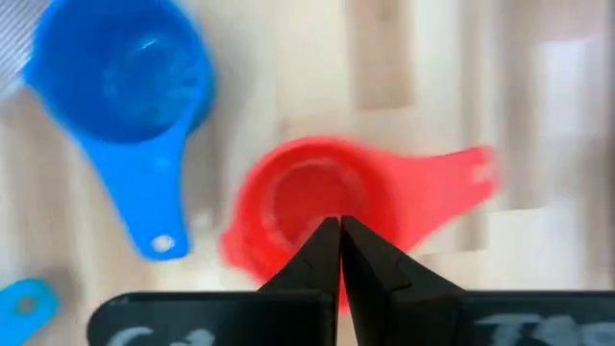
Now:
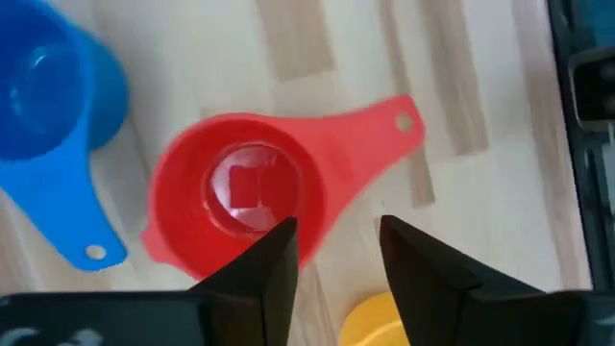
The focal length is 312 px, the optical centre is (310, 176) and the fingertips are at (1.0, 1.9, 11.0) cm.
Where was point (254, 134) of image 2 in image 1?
[335, 157]
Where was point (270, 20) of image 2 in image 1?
[360, 48]
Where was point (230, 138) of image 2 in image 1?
[310, 158]
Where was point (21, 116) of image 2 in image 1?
[115, 100]
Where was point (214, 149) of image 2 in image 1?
[293, 165]
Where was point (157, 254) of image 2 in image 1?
[234, 256]
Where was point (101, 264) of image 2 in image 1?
[165, 256]
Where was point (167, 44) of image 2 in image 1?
[262, 52]
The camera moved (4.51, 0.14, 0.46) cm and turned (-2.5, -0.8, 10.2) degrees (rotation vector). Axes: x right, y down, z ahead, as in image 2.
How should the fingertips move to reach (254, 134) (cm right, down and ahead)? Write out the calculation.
Same point in image 1: (335, 157)
Lens distortion: small
Corrected for the turn = (335, 157) rotated by (2.5, 0.8, -10.2) degrees = (334, 139)
Parallax in x = 334 - 254 = 80 px
Pixels from centre = 334 - 310 = 24 px
Depth = (focal length × move right - pixels from centre × move ahead) / parallax = (312 × 4.51 - 24 × 0.46) / 80 = (1407.12 - 11.04) / 80 = 1396.08 / 80 = 17.5 cm
Right of the camera = (x - centre x) × depth / focal length = (254 - 310) × 17.5 / 312 = -3.1 cm
Down from the camera = (y - centre y) × depth / focal length = (134 - 176) × 17.5 / 312 = -2.4 cm
From the fingertips = (right, down, depth) - fingertips = (-3.1, -2.4, 17.5) - (1.0, 1.9, 11.0) = (-4.1, -4.3, 6.5) cm
Would the fingertips close on that exact spot? no
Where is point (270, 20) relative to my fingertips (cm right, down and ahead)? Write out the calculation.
Same point in image 1: (360, 48)
Lens distortion: small
Corrected for the turn = (360, 48) rotated by (2.5, 0.8, -10.2) degrees = (340, 24)
Parallax in x = 340 - 270 = 70 px
Pixels from centre = 340 - 310 = 30 px
Depth = (focal length × move right - pixels from centre × move ahead) / parallax = (312 × 4.51 - 30 × 0.46) / 70 = (1407.12 - 13.8) / 70 = 1393.32 / 70 = 19.9 cm
Right of the camera = (x - centre x) × depth / focal length = (270 - 310) × 19.9 / 312 = -2.6 cm
Down from the camera = (y - centre y) × depth / focal length = (20 - 176) × 19.9 / 312 = -9.9 cm
From the fingertips = (right, down, depth) - fingertips = (-2.6, -9.9, 19.9) - (1.0, 1.9, 11.0) = (-3.6, -11.8, 8.9) cm
Would the fingertips close on that exact spot? no
